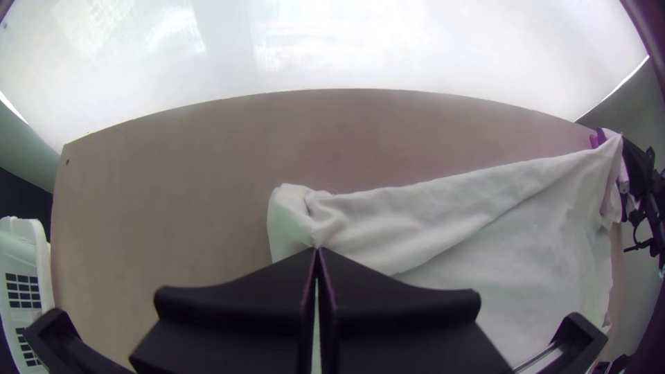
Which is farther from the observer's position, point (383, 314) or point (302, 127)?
point (302, 127)

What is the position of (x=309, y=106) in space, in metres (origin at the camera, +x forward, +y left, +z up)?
(0.184, 0.005, 0.069)

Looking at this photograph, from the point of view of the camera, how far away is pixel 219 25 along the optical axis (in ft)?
0.910

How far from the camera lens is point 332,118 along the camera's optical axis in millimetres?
183

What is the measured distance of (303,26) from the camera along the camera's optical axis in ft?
1.020

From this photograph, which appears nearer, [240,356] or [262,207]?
[240,356]

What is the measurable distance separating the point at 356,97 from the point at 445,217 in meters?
0.121

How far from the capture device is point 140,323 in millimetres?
126

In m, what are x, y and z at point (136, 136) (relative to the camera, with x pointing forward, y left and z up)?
(0.166, 0.160, 0.049)

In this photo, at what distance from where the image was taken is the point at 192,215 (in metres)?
0.153

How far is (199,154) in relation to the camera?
6.55 inches

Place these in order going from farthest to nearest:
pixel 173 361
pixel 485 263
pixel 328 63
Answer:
pixel 328 63 → pixel 485 263 → pixel 173 361

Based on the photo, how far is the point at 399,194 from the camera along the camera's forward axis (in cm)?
15.5

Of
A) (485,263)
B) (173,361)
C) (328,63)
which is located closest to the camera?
(173,361)

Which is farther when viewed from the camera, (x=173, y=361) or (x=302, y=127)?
(x=302, y=127)

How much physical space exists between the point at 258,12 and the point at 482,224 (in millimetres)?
384

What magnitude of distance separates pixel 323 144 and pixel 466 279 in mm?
156

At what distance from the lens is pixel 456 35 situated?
12.82 inches

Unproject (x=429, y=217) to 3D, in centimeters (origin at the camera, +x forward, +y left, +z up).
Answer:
(15.5, -8.0, -1.8)

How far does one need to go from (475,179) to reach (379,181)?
0.084m

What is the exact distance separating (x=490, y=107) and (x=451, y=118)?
3.14 inches

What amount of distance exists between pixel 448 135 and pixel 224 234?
0.666 ft

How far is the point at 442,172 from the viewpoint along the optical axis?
0.178 metres
